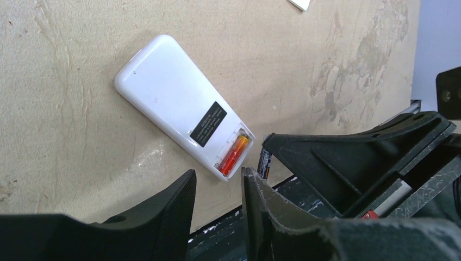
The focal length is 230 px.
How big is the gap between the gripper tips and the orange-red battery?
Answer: 2.8 in
